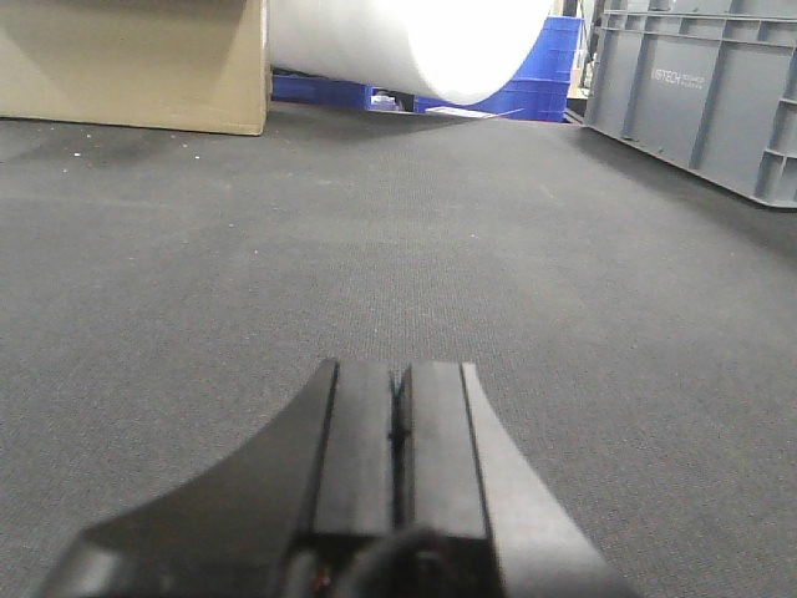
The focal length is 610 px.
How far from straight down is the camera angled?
64 degrees

